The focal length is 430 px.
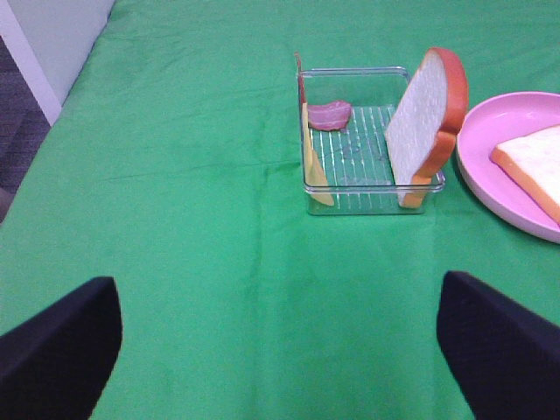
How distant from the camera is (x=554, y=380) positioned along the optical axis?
0.075m

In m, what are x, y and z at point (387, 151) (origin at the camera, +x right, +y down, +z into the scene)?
(0.126, -0.045, 0.501)

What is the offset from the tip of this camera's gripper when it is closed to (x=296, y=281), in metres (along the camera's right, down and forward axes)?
(0.017, 0.051, 0.276)

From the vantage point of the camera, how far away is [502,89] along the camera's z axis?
1.869ft

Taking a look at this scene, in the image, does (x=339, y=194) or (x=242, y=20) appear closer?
(x=339, y=194)

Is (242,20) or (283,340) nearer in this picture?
(283,340)

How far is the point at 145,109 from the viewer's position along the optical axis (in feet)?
1.832

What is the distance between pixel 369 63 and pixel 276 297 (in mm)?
381

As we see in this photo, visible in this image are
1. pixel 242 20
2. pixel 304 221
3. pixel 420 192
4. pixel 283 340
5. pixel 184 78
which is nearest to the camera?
pixel 283 340

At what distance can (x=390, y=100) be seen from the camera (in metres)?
0.551

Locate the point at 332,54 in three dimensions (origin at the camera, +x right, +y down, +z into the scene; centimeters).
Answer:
(7.8, -19.8, 63.1)

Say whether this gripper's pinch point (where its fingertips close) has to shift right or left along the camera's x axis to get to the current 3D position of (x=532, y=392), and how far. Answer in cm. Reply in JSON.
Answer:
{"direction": "right", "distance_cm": 4.8}

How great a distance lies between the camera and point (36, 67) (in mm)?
547

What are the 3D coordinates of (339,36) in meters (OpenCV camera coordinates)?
(0.093, -0.236, 0.662)

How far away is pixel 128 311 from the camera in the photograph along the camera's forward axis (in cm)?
38.1

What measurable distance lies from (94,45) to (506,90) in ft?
1.933

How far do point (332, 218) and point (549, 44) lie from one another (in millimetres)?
463

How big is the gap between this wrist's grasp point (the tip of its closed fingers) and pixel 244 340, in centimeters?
26.1

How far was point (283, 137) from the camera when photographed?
20.45 inches

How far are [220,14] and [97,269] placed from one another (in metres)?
0.479

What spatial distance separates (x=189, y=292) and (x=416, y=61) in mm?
451

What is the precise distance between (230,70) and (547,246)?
0.438m

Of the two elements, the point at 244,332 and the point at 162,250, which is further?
the point at 162,250

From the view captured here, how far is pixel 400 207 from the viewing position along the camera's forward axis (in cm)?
43.9

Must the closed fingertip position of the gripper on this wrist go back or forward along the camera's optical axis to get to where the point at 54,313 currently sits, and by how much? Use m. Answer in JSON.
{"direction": "back", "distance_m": 0.026}

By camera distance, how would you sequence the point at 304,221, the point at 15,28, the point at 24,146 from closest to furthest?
the point at 304,221
the point at 15,28
the point at 24,146

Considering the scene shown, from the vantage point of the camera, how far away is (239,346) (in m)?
0.360
